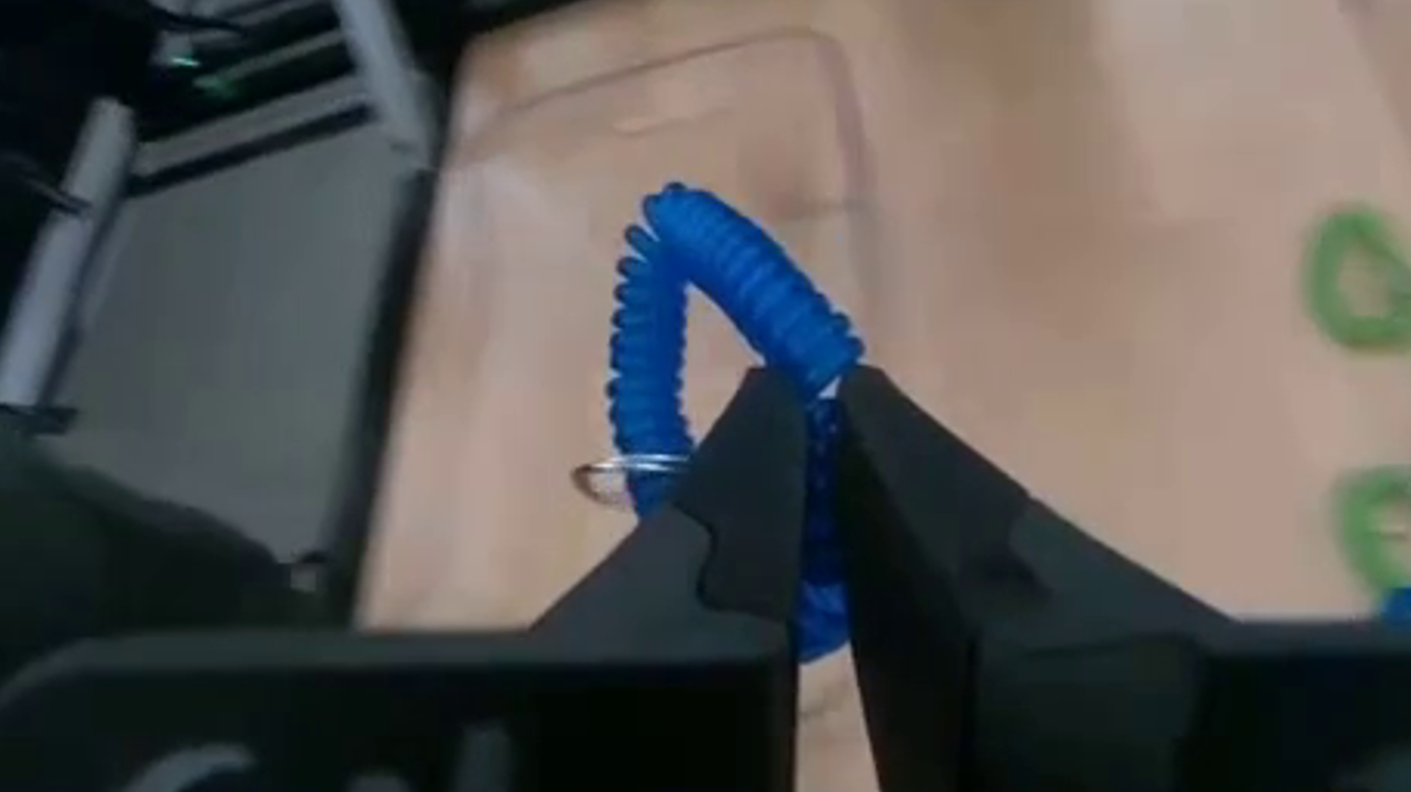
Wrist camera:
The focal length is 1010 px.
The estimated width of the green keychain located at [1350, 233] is 1.5 inches.
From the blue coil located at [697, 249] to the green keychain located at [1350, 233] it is 13.5 inches.
